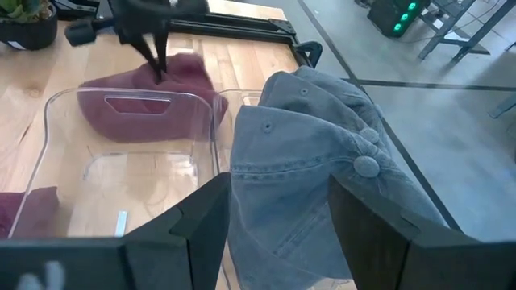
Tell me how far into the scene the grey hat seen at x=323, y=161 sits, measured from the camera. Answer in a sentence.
The grey hat seen at x=323, y=161 is at a depth of 18.4 centimetres.
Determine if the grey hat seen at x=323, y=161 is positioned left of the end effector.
no
